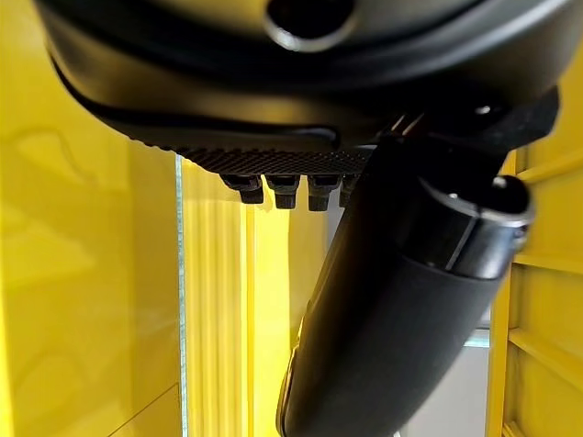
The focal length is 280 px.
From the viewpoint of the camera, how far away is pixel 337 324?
0.076 m

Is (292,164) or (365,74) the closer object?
(365,74)

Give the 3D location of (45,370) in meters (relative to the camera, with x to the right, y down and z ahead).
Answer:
(-0.107, 0.066, 0.122)

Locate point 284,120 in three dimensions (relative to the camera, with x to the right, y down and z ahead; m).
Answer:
(-0.002, -0.022, 0.063)

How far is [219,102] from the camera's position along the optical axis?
64mm

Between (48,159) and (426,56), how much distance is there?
0.479 ft

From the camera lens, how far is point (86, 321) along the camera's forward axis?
13.9 cm

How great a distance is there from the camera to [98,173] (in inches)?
5.65

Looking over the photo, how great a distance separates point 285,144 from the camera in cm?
7.0

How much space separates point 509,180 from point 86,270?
0.563 feet

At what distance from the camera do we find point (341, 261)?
7.5cm

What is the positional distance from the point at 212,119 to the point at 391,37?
1.61 inches

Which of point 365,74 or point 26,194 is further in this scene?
point 26,194

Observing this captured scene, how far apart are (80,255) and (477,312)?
0.162m

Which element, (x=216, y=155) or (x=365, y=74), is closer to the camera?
(x=365, y=74)

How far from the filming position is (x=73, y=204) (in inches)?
5.23

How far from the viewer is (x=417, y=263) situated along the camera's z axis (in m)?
0.064
